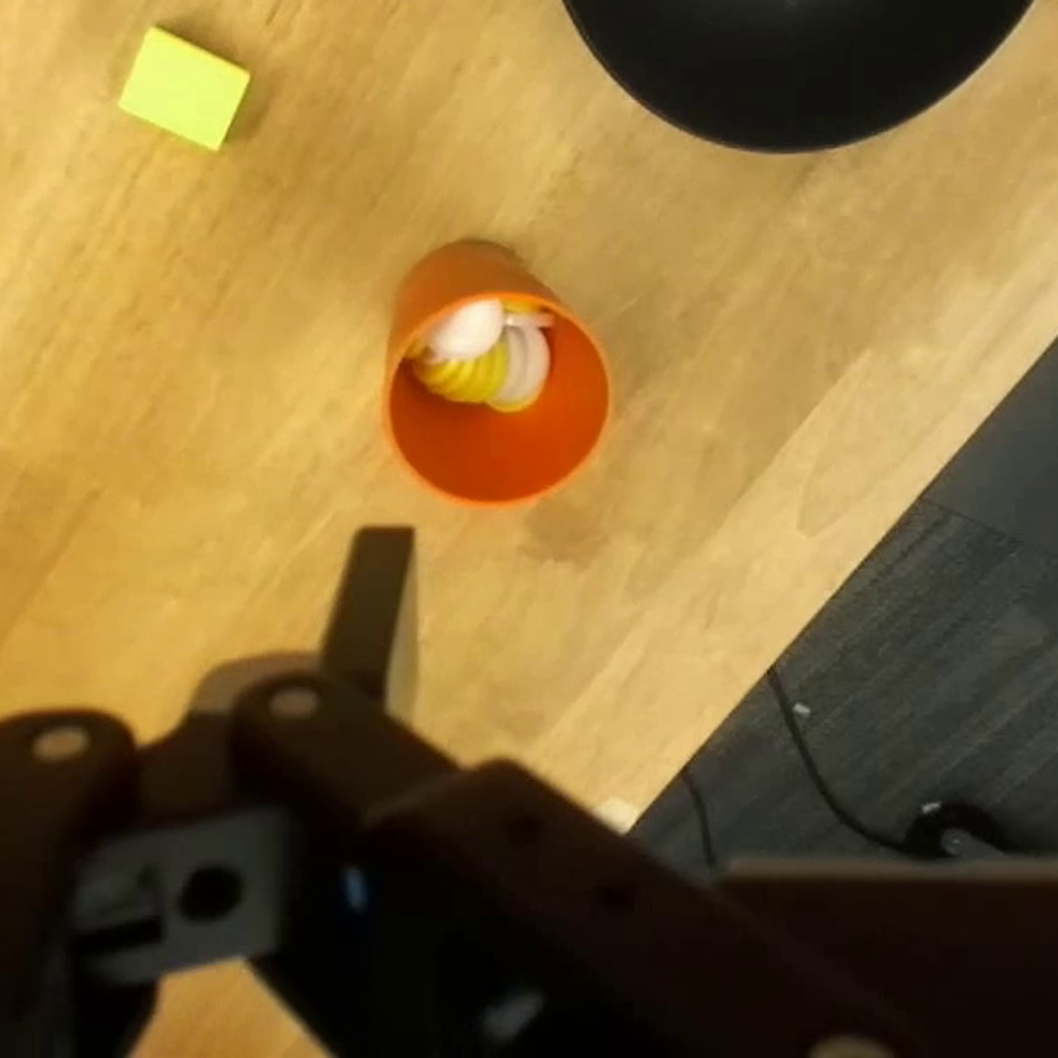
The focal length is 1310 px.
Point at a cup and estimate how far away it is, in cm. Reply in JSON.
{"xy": [511, 457], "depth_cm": 46.6}
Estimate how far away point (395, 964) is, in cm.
9.7
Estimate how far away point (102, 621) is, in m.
0.54
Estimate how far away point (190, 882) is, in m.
0.11
